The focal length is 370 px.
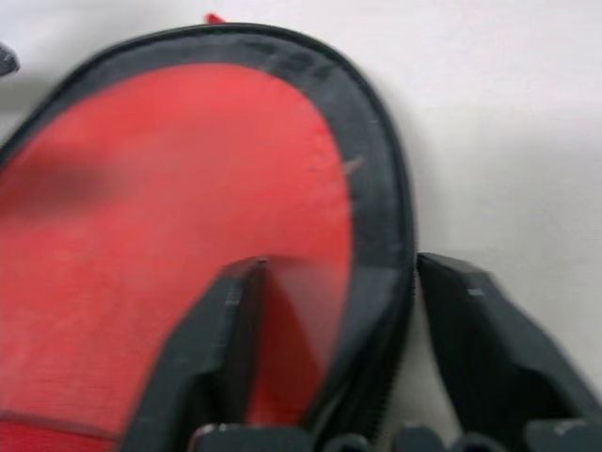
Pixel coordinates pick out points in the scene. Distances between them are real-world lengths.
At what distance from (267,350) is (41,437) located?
66 millimetres

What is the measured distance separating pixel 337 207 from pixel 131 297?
0.215 ft

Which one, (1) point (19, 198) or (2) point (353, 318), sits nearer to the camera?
(2) point (353, 318)

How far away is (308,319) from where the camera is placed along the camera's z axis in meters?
0.09

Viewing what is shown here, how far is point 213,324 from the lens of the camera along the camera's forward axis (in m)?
0.07

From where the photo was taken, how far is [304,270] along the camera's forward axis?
0.10m

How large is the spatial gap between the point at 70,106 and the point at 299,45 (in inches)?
4.10

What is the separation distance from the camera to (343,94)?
12.0cm

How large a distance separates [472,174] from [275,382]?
8.8 centimetres

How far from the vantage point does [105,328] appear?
106 mm

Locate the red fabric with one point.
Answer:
[189, 187]

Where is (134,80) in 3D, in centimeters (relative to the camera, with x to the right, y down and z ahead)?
(-6.8, -6.1, 15.5)

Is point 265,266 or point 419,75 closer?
point 265,266

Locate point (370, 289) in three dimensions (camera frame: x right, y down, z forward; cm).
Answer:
(1.8, 1.5, 9.0)

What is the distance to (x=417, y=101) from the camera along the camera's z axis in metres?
0.14

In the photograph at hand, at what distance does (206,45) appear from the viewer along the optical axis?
14.9 centimetres

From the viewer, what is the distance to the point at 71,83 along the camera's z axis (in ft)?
0.55
